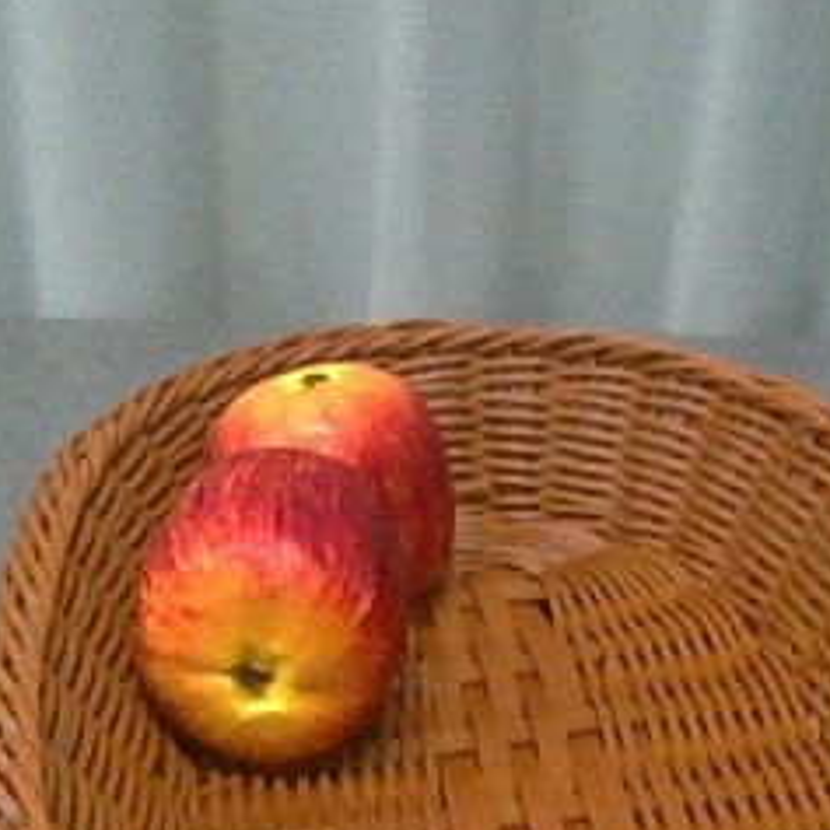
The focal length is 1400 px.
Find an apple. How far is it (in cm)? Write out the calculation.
Pixel: (274, 579)
Endpoints: (271, 450), (271, 761)
Span in pixels = 761 − 450 = 311 px
True span ≈ 7.4 cm
Depth = focal length × true span / span in pixels = 1400 × 7.4 / 311 = 33.3 cm
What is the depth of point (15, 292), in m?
0.697
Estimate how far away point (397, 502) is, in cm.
36.4
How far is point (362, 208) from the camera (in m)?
0.658
